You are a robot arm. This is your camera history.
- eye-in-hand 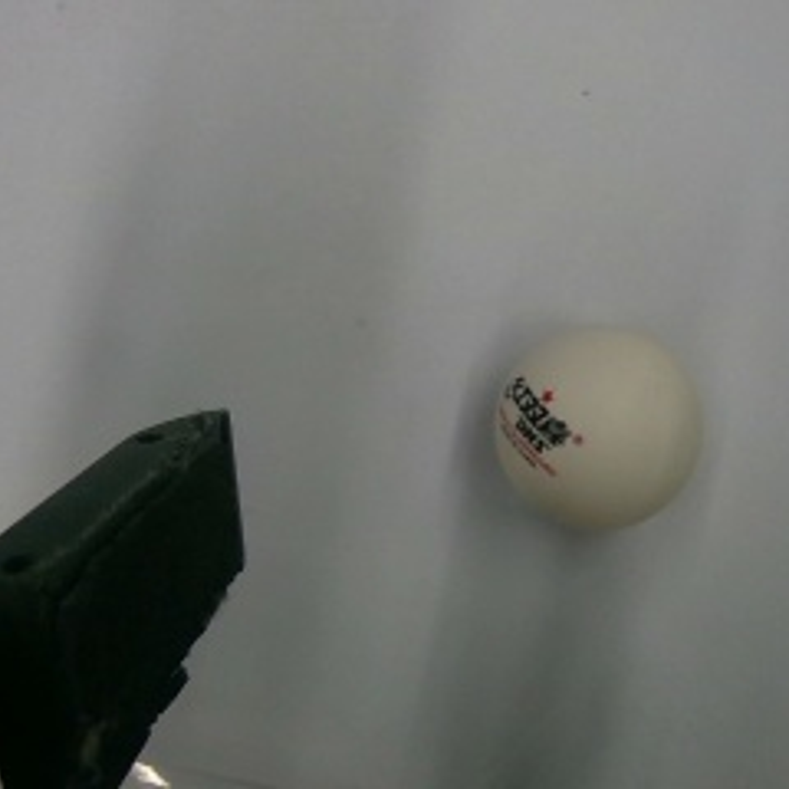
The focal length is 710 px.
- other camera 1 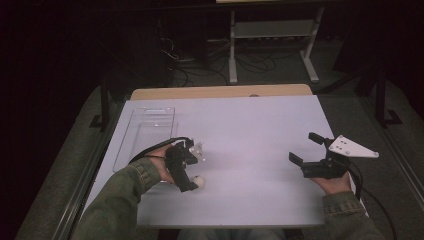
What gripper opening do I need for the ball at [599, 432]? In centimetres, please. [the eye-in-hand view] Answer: Looks like 3.7 cm.
